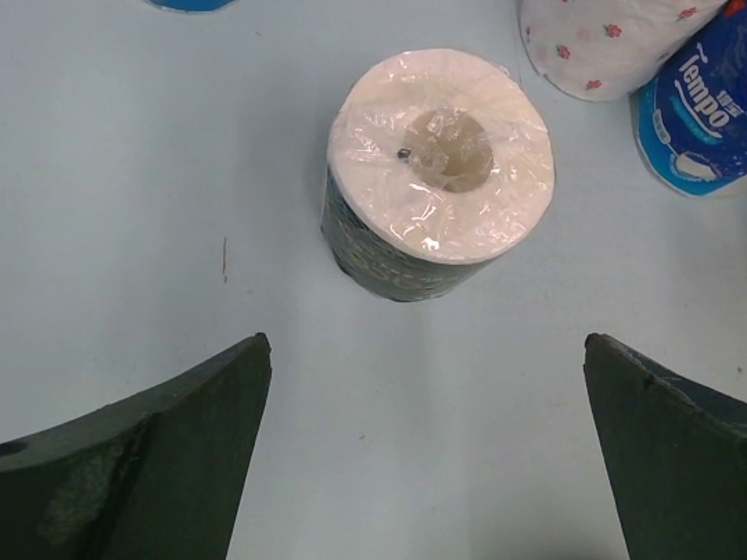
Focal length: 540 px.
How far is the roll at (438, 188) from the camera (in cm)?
22.9
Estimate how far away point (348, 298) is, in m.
0.309
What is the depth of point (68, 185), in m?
0.286
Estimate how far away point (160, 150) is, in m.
0.301
